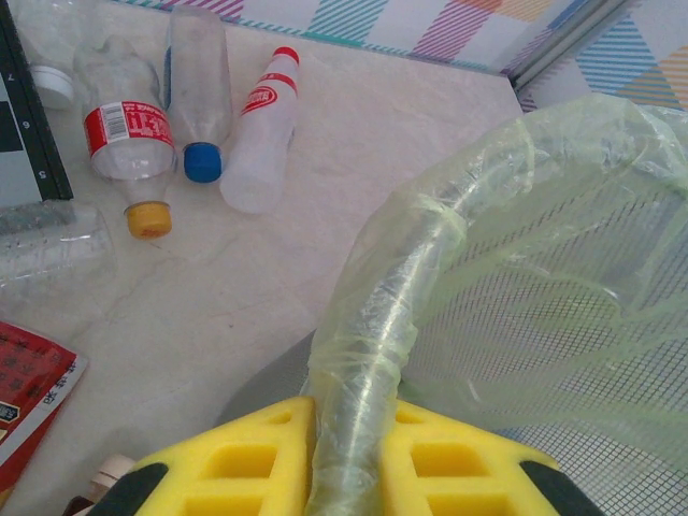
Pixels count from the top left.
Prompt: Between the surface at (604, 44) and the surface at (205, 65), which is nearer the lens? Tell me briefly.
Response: Going with the surface at (205, 65).

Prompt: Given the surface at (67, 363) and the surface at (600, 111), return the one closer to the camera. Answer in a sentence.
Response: The closer one is the surface at (600, 111).

